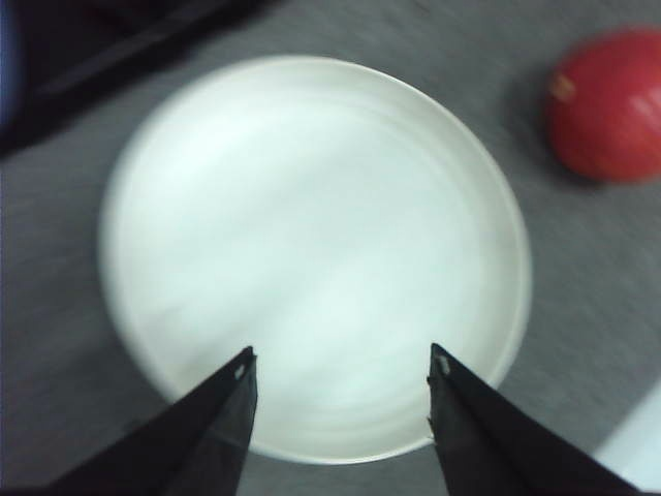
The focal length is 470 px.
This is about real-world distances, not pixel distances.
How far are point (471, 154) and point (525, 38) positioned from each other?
11.6 centimetres

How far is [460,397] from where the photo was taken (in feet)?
0.319

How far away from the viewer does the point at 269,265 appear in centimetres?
24.7

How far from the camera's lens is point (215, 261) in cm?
24.2

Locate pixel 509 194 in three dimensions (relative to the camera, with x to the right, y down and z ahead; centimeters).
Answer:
(9.1, -2.9, 25.7)

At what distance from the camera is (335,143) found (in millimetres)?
270

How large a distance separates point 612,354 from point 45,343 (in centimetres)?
29.9

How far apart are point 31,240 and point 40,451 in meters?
0.102

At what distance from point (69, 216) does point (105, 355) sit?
2.98 inches

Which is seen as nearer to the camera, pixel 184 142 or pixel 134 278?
pixel 134 278

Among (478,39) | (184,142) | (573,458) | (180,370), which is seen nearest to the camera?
(573,458)

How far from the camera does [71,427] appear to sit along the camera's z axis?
218mm

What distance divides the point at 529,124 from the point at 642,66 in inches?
2.96

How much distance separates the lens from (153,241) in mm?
232

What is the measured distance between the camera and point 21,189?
24.5 centimetres

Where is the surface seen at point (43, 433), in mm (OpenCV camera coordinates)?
(-138, 85, 216)

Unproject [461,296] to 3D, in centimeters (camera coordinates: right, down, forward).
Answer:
(6.4, 2.6, 25.5)

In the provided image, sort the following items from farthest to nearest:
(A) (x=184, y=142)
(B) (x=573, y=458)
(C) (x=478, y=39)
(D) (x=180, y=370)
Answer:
(C) (x=478, y=39)
(A) (x=184, y=142)
(D) (x=180, y=370)
(B) (x=573, y=458)

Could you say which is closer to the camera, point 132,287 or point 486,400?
point 486,400

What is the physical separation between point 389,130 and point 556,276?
12.9cm

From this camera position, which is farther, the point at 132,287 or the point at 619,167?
the point at 619,167

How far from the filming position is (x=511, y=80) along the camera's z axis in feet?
1.012

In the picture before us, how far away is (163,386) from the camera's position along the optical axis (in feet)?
0.751
